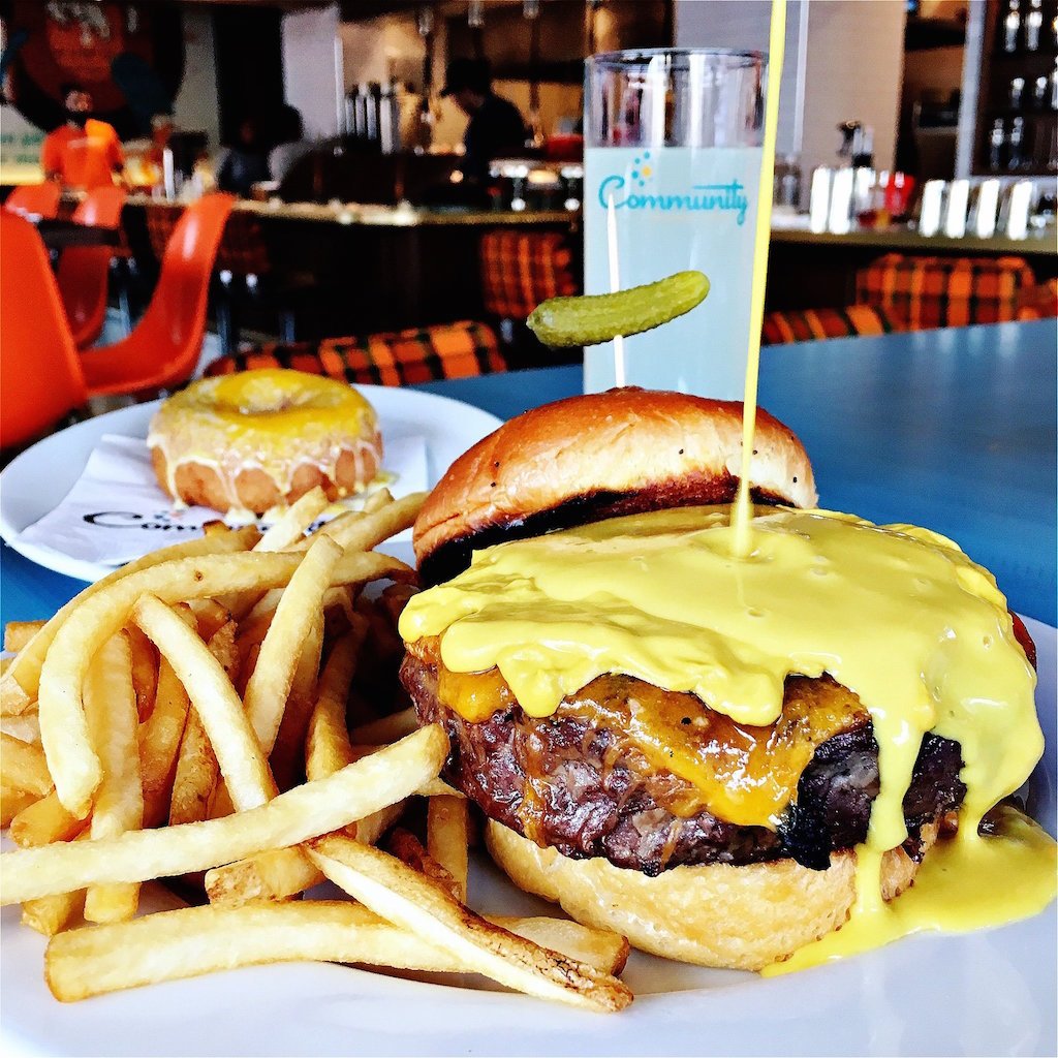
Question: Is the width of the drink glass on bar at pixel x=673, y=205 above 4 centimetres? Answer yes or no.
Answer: yes

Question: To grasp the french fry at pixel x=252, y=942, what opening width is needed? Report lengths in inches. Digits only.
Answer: 0.4

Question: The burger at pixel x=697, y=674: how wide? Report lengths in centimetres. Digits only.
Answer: 12.5

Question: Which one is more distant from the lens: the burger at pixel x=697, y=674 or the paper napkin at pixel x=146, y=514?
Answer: paper napkin

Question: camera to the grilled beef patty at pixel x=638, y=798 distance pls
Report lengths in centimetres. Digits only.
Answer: 31.3

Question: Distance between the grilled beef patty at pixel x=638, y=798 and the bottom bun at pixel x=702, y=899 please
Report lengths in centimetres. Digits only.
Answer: 2.7

